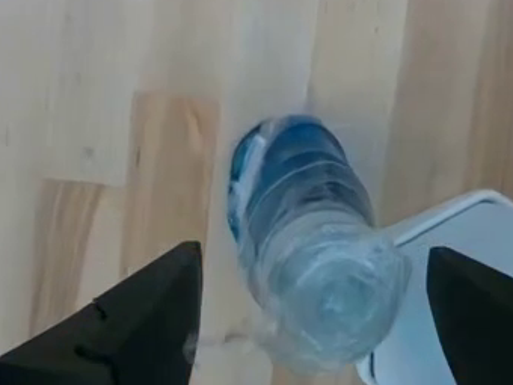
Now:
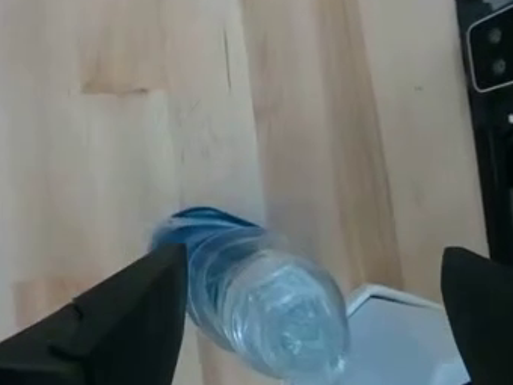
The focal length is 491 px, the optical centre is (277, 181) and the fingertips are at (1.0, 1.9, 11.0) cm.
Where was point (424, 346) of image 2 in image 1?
out of view
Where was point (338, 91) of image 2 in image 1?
out of view
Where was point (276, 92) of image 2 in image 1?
out of view
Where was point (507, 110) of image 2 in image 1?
out of view
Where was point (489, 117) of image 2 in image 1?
out of view
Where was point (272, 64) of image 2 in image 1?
out of view
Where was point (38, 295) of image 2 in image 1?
[156, 110]
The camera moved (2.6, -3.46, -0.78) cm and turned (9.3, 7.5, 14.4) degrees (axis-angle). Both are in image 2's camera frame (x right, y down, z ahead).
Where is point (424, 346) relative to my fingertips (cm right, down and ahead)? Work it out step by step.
Match in image 1: out of view, so can't triangulate
Depth by eye ≈ 17.1 cm
Right of the camera = (x - centre x) * depth / focal length = (424 - 277) * 17.1 / 491 = 5.1 cm
Down from the camera = (y - centre y) * depth / focal length = (346 - 181) * 17.1 / 491 = 5.7 cm
From the fingertips = (right, down, depth) - fingertips = (5.1, 5.7, 17.1) - (1.0, 1.9, 11.0) = (4.1, 3.8, 6.1) cm
Would closing now pinch that exact spot? no
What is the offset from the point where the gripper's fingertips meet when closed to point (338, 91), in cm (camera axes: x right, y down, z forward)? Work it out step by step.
Match in image 1: out of view, so can't triangulate
Depth by eye ≈ 29.0 cm
Right of the camera = (x - centre x) * depth / focal length = (338 - 277) * 29.0 / 491 = 3.6 cm
Down from the camera = (y - centre y) * depth / focal length = (91 - 181) * 29.0 / 491 = -5.3 cm
From the fingertips = (right, down, depth) - fingertips = (3.6, -5.3, 29.0) - (1.0, 1.9, 11.0) = (2.6, -7.2, 18.0) cm
Would closing now pinch that exact spot? no
